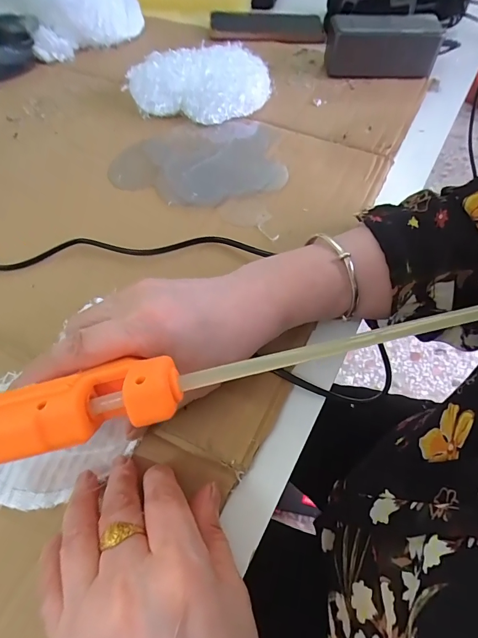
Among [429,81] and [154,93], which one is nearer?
[154,93]

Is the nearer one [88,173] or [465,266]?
[465,266]

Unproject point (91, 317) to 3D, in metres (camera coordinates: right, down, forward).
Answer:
(-0.082, -0.001, 0.214)

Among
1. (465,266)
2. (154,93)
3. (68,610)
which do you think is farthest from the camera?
(154,93)

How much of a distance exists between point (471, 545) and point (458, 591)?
28 millimetres

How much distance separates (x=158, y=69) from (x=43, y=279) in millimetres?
283

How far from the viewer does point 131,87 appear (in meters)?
0.444

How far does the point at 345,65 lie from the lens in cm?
47.7

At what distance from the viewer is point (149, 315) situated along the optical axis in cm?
19.8

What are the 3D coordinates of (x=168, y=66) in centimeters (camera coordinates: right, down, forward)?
(-8.0, -28.3, 43.3)

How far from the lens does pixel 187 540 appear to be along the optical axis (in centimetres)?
16.7

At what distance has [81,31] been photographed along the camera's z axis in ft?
1.769

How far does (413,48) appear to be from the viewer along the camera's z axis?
1.550 feet

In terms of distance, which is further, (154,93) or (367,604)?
(154,93)

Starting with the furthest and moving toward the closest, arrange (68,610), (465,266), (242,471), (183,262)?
(183,262) → (465,266) → (242,471) → (68,610)

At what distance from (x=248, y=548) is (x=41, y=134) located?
18.31 inches

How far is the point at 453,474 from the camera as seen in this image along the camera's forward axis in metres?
0.231

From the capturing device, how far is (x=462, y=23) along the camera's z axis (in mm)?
534

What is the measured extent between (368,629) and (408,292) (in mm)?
215

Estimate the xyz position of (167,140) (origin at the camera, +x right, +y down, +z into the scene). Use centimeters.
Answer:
(-8.2, -20.4, 44.1)

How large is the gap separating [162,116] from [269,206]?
0.200m

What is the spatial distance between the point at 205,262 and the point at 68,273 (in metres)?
0.113

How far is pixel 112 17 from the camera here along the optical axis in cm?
54.3
